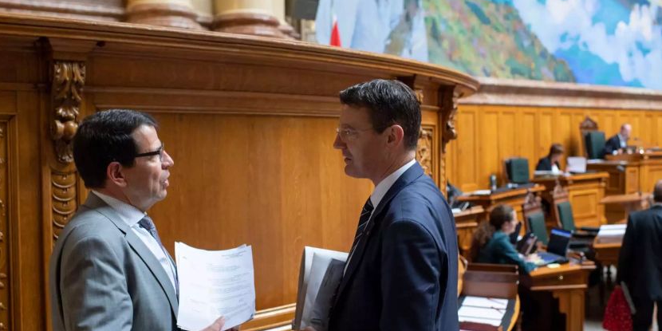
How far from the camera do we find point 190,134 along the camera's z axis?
246 centimetres

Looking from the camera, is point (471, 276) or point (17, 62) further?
point (471, 276)

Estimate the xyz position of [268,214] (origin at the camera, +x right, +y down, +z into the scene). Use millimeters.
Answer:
(-257, 200, 2653)

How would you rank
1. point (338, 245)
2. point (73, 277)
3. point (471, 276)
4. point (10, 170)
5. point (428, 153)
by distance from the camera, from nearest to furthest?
point (73, 277)
point (10, 170)
point (338, 245)
point (428, 153)
point (471, 276)

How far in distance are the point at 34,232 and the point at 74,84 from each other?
0.52 m

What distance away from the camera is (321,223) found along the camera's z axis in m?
2.84

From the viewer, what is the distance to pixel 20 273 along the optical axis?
85.9 inches

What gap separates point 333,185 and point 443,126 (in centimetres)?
108

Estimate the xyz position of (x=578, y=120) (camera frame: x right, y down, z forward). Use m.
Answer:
(5.40, -0.99, 13.99)

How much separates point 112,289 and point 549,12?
14006 millimetres

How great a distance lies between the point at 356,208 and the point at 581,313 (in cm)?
342

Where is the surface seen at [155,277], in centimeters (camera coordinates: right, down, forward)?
(-43, 28, 160)

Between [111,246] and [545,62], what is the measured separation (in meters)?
13.5

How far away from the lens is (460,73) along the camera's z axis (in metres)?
3.55

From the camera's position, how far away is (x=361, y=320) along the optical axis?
151cm

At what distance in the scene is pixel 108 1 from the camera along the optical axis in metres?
3.97

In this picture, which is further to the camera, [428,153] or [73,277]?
[428,153]

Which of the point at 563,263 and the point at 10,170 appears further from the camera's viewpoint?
the point at 563,263

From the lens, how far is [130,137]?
1619 millimetres

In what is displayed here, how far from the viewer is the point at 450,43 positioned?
480 inches

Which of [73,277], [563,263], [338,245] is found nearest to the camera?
[73,277]

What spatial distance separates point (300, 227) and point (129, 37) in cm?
106

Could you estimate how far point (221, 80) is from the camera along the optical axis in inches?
99.4
